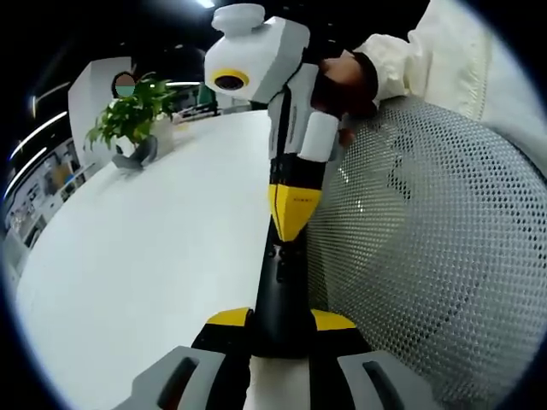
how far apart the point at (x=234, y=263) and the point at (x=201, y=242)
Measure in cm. approx 5.2 centimeters
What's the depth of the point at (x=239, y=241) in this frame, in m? About 0.180 meters.
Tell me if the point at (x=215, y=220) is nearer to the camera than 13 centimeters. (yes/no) No
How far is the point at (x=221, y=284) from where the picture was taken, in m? Roughly 0.142 meters.
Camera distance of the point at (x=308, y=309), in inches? I'd estimate 4.1 inches.
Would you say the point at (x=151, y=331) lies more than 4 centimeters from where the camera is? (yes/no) Yes
